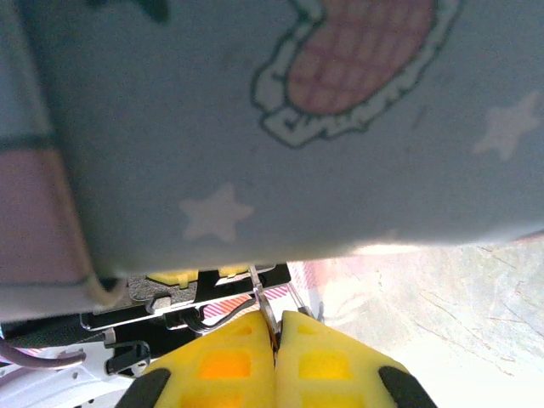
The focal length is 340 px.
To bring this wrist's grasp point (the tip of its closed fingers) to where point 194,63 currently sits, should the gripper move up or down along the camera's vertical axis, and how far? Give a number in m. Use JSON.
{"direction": "up", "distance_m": 0.052}

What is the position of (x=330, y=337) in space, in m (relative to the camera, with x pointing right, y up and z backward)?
(0.014, -0.030, -0.074)

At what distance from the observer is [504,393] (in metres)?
0.109

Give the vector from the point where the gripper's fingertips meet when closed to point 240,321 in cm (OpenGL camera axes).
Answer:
(-0.8, 0.6, 1.0)

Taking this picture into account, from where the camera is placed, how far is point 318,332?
3.01 inches

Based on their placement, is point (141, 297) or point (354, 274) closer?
point (141, 297)

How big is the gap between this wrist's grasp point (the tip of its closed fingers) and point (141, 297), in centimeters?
5.8

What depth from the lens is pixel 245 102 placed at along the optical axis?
0.137 ft

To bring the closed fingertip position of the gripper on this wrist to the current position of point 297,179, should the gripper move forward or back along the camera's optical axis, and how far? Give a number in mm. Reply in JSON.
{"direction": "back", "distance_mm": 47}

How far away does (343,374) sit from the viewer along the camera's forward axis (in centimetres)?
6.6

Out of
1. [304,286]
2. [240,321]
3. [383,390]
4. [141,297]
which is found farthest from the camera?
[304,286]

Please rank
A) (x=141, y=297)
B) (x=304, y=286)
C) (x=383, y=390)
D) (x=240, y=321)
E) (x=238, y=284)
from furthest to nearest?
(x=304, y=286) > (x=238, y=284) > (x=141, y=297) > (x=240, y=321) > (x=383, y=390)

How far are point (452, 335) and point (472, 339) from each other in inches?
0.49

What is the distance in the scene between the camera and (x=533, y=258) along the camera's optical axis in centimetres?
8.5

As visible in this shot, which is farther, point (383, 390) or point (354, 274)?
point (354, 274)

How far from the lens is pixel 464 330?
0.400 ft

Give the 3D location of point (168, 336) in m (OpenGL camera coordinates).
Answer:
(-0.075, -0.099, -0.252)

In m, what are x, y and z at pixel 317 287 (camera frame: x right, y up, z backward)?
(0.058, -0.097, -0.393)

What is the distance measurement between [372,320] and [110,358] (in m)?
0.198

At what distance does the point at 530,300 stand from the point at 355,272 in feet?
0.478

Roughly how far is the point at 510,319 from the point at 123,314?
0.142 metres

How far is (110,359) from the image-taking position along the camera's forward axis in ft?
0.838

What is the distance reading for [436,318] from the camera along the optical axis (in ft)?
0.459

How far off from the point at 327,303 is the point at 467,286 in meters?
0.250

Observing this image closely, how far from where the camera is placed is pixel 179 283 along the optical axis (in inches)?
5.07

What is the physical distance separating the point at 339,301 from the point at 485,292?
202 millimetres

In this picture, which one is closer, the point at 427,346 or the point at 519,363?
the point at 519,363
